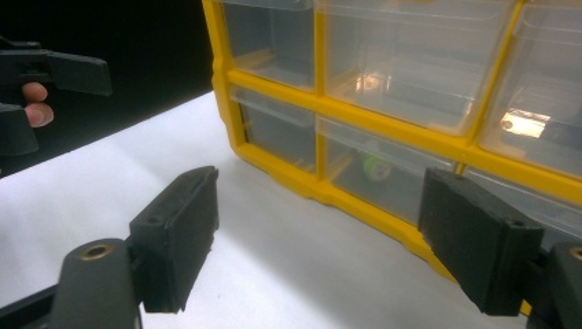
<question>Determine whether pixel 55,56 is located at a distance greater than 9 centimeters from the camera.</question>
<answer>Yes.</answer>
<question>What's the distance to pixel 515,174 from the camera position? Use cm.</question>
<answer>17.6 centimeters or so.</answer>
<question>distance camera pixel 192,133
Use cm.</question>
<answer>About 45.2 centimeters from the camera.</answer>
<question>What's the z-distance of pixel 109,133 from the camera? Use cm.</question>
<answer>Estimated at 47.4 centimeters.</answer>
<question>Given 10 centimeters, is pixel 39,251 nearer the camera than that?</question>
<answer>No.</answer>
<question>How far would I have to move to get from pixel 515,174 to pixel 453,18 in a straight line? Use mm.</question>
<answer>Straight line: 98 millimeters.</answer>
